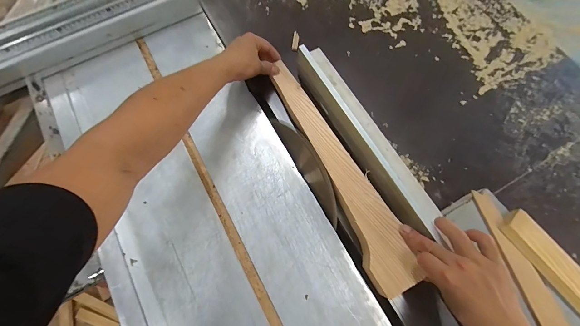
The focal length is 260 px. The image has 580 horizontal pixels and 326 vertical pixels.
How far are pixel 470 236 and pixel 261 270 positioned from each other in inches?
12.43

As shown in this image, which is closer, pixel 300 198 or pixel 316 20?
pixel 300 198

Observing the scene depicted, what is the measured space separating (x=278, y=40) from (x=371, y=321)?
1.851 feet

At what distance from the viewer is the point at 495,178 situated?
481mm

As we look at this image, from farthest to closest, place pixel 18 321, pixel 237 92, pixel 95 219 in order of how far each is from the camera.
pixel 237 92
pixel 95 219
pixel 18 321

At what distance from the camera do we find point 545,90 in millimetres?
539

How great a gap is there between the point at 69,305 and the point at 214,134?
1257 mm

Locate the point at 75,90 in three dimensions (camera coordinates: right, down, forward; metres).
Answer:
(-0.458, -0.156, 0.562)

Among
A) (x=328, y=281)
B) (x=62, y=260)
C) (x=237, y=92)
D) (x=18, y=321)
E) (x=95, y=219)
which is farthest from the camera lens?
(x=237, y=92)

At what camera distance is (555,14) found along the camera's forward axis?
0.612m

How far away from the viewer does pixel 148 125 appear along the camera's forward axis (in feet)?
0.982

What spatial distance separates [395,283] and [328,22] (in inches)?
21.34

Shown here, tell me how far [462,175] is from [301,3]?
0.506 m

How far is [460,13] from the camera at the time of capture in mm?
598

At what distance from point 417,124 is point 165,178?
1.644ft

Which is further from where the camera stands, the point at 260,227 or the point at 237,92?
the point at 237,92

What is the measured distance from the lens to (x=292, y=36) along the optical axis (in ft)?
1.904

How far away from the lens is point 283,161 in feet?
1.650

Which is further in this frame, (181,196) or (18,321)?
(181,196)

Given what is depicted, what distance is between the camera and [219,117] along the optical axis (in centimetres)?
52.8

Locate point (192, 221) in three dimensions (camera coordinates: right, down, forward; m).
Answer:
(-0.175, 0.104, 0.470)

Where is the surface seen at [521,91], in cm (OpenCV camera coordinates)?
(47.3, -14.5, 53.8)

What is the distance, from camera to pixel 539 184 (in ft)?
1.568
